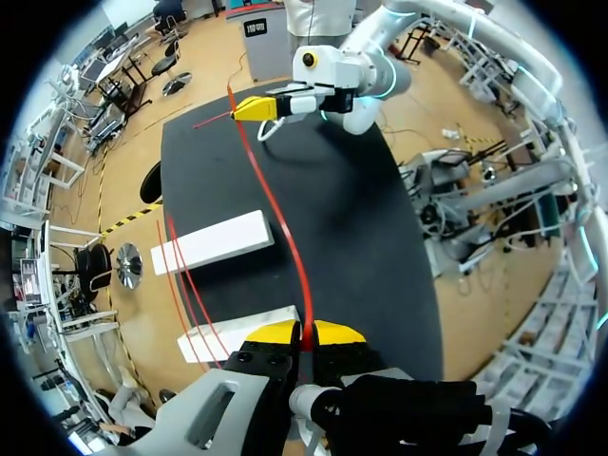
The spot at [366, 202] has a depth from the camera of 51.0 centimeters.
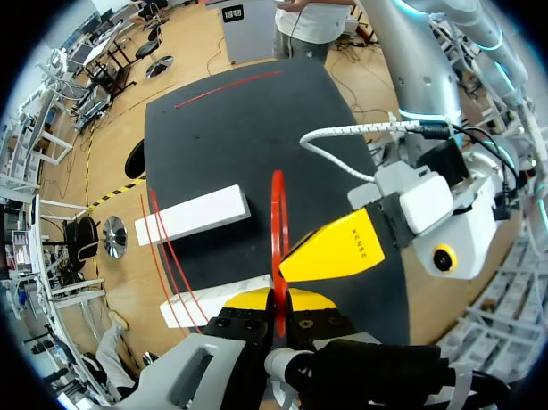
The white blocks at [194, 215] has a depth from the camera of 37.5 centimeters.
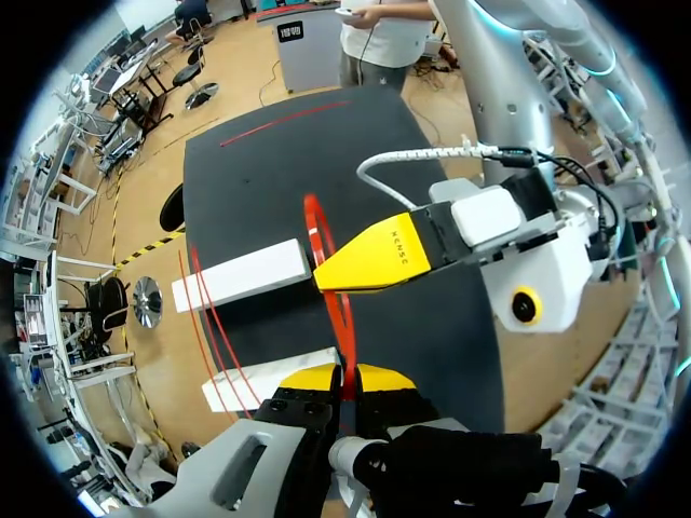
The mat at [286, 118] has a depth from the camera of 52.6 centimeters.
